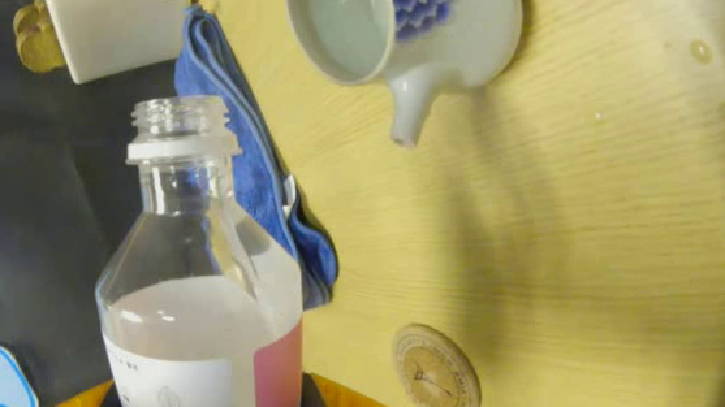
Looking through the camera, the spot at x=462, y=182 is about 8.3 inches away.
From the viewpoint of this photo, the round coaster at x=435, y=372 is 10.7 inches away.
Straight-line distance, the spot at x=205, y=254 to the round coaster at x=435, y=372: 9.3 inches.
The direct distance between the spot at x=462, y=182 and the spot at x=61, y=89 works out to 19.5 inches.
